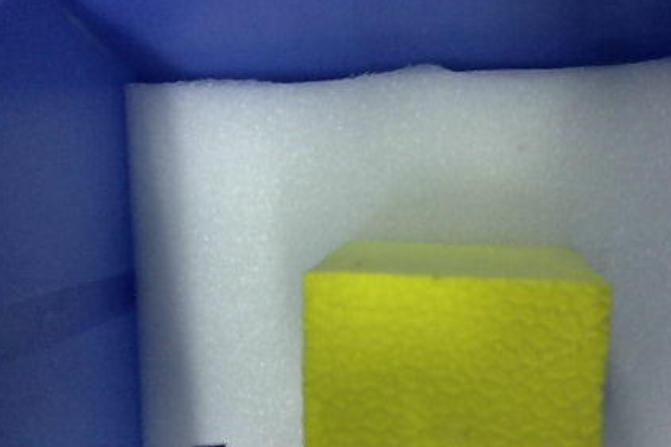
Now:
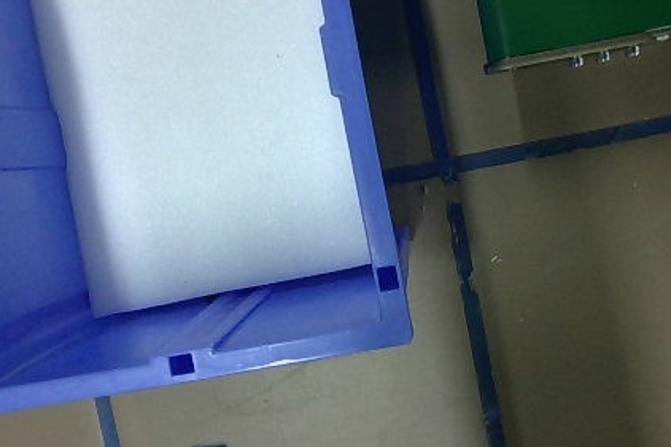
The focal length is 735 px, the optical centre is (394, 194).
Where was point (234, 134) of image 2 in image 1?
out of view
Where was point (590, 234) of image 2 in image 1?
out of view
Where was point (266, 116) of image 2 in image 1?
out of view
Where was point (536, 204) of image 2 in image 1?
out of view
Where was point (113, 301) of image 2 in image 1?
out of view
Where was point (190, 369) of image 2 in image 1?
out of view
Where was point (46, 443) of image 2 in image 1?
out of view
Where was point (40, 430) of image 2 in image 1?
out of view
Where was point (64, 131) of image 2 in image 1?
out of view
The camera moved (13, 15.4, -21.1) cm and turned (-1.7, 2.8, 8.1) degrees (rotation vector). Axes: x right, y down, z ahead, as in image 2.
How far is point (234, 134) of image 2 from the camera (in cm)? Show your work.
Match in image 1: out of view, so can't triangulate
Depth ≈ 41.4 cm
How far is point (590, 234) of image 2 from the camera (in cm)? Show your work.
Match in image 1: out of view, so can't triangulate
Depth ≈ 44.3 cm
